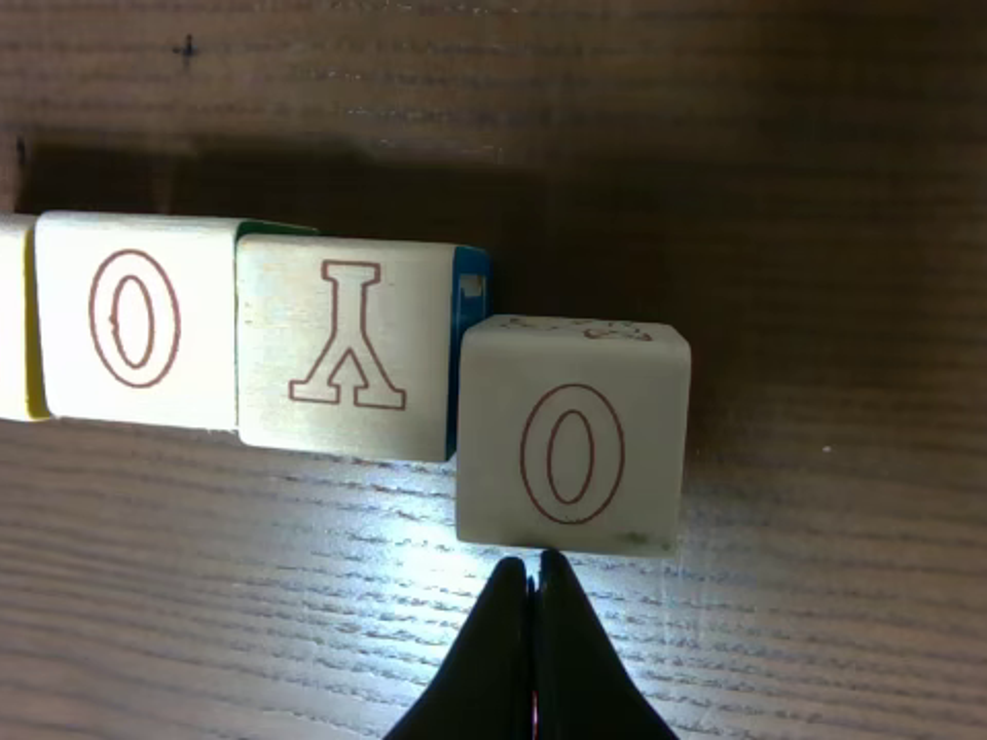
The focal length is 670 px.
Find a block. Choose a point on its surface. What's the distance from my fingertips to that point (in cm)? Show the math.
Where the fingertips would meet: at (518, 612), depth ~ 9.5 cm
Block: at (574, 391), depth ~ 8.4 cm
Forward = object depth - fingertip depth = 8.4 - 9.5 = -1.1 cm
Right of the fingertips ~ 0.7 cm
Down from the fingertips ~ -3.2 cm
Distance = sqrt(forward**2 + right**2 + down**2) = sqrt((-1.1)**2 + 0.7**2 + (-3.2)**2) = 3.5 cm
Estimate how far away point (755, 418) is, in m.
0.113
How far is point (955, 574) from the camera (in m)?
0.113
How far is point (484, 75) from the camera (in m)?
0.110
